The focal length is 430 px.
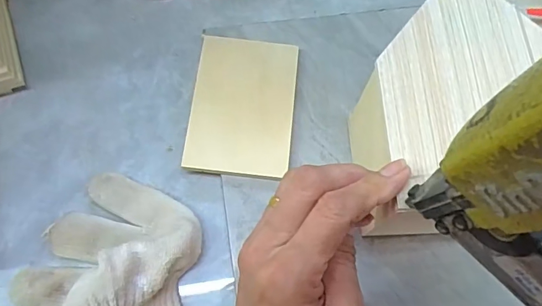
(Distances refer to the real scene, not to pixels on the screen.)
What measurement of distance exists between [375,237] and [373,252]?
0.010 meters

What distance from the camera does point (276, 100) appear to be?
31.6cm

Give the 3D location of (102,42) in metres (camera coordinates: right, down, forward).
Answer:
(-0.136, -0.089, 0.346)

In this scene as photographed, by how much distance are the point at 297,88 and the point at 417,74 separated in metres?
0.105

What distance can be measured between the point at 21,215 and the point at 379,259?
0.245 metres

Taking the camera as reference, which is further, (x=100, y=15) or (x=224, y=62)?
(x=100, y=15)

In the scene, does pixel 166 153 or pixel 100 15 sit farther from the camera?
pixel 100 15

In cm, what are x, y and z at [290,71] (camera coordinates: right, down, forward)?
(1.5, -6.2, 32.4)

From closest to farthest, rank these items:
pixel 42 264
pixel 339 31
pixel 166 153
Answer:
pixel 42 264 → pixel 166 153 → pixel 339 31

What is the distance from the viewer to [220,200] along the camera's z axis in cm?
30.1

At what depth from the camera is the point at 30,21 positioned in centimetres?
35.0

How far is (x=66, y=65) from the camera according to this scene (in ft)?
1.105

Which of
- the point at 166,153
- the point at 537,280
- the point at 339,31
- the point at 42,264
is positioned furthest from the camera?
the point at 339,31

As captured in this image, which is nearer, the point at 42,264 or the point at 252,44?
the point at 42,264

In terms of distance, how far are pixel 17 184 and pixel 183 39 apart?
16.4cm

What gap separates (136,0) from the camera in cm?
36.0

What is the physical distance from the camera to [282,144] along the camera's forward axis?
0.305m

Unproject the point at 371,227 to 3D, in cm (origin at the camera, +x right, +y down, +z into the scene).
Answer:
(6.8, 5.0, 29.0)

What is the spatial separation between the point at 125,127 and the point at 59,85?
65 millimetres

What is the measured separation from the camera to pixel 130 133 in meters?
0.319

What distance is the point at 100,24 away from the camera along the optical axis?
353 millimetres

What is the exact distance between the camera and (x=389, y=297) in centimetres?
27.7

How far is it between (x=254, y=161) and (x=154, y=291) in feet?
0.346
